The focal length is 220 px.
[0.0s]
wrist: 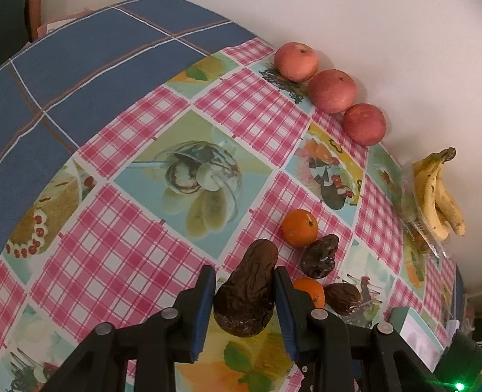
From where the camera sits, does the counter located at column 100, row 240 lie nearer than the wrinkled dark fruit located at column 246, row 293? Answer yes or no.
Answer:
No
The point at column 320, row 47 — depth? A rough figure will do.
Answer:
33 cm
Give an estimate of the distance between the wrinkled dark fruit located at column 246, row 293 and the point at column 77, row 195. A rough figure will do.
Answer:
16 cm
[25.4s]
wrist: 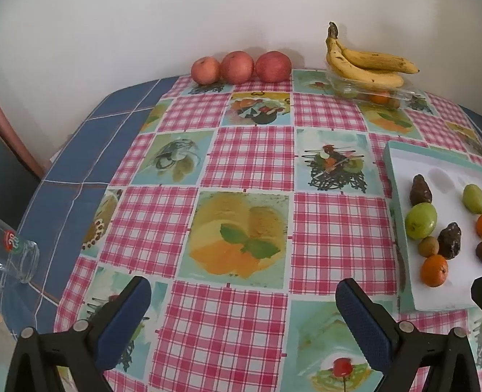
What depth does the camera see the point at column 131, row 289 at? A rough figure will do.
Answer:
8 cm
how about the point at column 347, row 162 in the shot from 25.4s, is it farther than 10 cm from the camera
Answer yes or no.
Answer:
Yes
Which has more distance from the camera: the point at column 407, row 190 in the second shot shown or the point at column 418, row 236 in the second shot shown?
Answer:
The point at column 407, row 190 in the second shot shown
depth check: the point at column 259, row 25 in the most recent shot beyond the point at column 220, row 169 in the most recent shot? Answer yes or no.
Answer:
Yes
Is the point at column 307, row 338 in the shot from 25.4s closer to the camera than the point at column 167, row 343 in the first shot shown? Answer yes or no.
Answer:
No
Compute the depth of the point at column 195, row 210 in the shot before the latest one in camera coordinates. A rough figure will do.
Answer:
19 cm
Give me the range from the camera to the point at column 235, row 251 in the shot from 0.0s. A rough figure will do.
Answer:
19 cm
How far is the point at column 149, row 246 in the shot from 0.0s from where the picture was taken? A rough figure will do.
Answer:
16 cm
